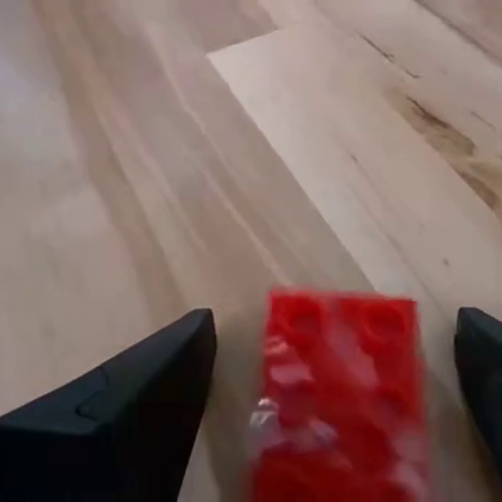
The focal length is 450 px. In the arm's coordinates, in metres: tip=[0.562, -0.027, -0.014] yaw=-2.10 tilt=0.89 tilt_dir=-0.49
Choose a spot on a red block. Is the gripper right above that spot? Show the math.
Red block: pixel (339, 426)
Going straight down, the gripper lands at: (338, 333)
Error right in the picture ≈ -0.001 m
Error up in the picture ≈ -0.025 m
Picture right, in the arm's axes = (cos(yaw), sin(yaw)) = (cos(-2.10), sin(-2.10)) = (-0.505, -0.863)
Picture up, in the arm's axes = (-sin(yaw), cos(yaw)) = (0.863, -0.505)
Move = error right · picture right + error up · picture up = -0.001 · (-0.505, -0.863) + (-0.025) · (0.863, -0.505) = (-0.021, 0.013) m
New position = tip + move = (0.562, -0.027) + (-0.021, 0.013) = (0.541, -0.014) m
Distance to move = √((-0.021)² + 0.013²) = 0.025 m
Lined up (within 0.02 m)? 0.025 ≥ 0.02, so no
